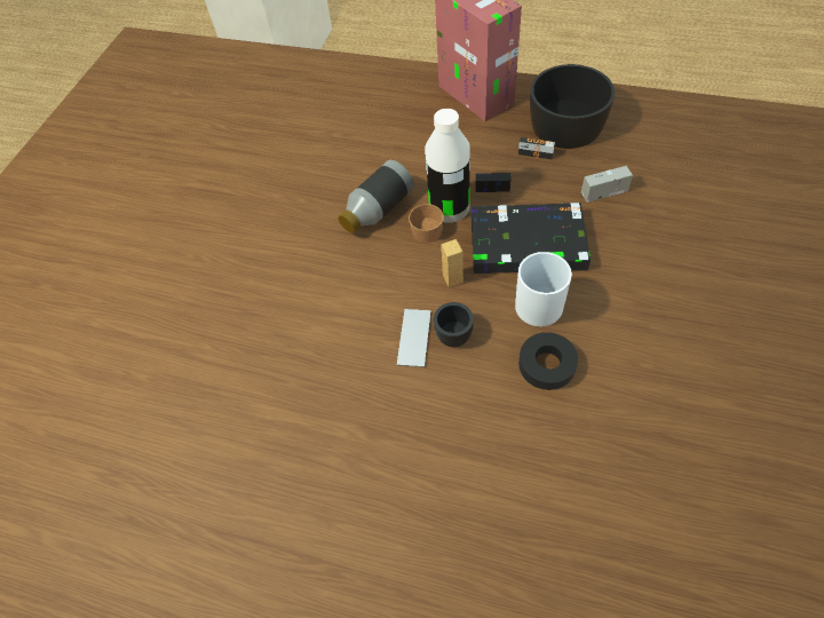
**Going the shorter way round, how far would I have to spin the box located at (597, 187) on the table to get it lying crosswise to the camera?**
16°

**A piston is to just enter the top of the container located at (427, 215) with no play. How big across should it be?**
4.5 cm

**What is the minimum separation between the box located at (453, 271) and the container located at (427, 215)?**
5.7 cm

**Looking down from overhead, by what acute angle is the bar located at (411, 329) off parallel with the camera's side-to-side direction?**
83°

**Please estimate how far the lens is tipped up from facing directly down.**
33°

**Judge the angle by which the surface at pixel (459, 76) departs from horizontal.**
90°

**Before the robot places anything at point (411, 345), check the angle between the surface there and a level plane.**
0°

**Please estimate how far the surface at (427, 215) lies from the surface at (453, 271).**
12.5 cm

